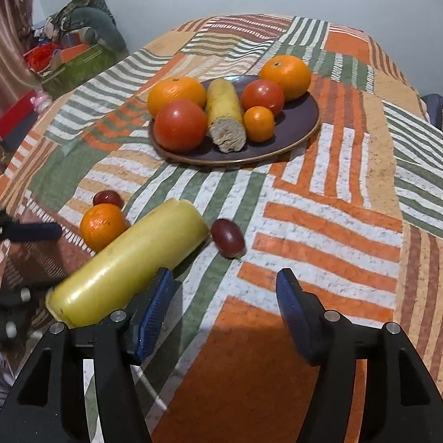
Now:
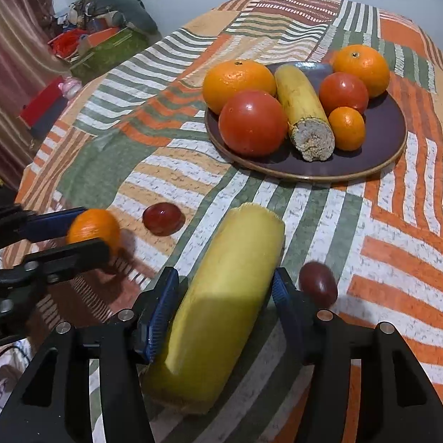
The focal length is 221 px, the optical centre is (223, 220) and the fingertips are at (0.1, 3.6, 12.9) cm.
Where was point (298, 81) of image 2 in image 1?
[223, 91]
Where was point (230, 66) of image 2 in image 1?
[169, 82]
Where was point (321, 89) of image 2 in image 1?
[243, 95]
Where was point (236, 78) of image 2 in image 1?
[171, 92]
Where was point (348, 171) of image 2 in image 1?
[253, 155]
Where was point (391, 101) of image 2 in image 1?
[311, 99]
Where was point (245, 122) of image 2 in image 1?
[171, 125]
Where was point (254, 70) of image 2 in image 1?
[187, 84]
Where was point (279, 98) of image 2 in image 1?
[206, 105]
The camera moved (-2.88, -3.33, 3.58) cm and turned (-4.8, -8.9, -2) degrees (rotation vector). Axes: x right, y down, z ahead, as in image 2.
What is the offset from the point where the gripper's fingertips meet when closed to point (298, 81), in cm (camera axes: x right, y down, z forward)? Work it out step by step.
In image 1: (223, 91)
Lens distortion: too large to triangulate
Depth ≈ 15.2 cm
Right of the camera ≈ 6.4 cm
Down from the camera ≈ -11.8 cm
Offset = (right, down, depth) - fingertips = (6.4, -11.8, 15.2) - (0.1, 3.6, 12.9) = (6.3, -15.4, 2.3) cm
Would the fingertips close on that exact spot? no
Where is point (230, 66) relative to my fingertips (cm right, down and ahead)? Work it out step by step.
In image 1: (169, 82)
Lens distortion: too large to triangulate
Depth ≈ 15.6 cm
Right of the camera ≈ 0.6 cm
Down from the camera ≈ -13.2 cm
Offset = (right, down, depth) - fingertips = (0.6, -13.2, 15.6) - (0.1, 3.6, 12.9) = (0.5, -16.8, 2.7) cm
Would the fingertips close on that exact spot? no
